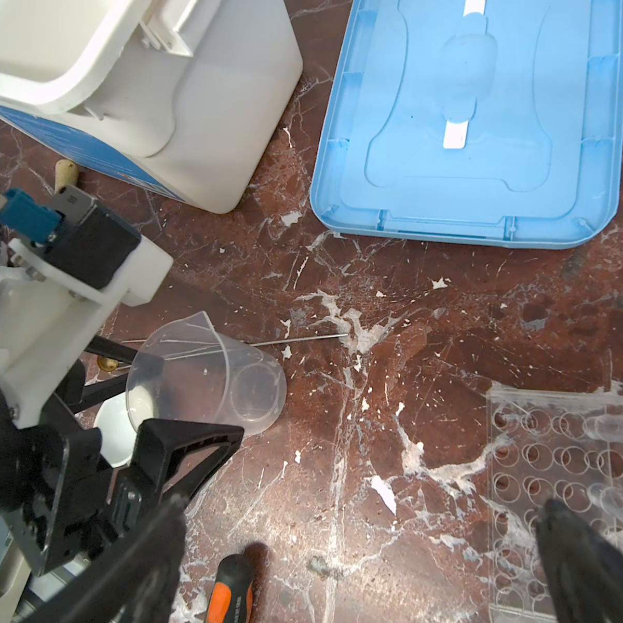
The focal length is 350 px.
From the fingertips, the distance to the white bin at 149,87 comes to 10.7 inches.
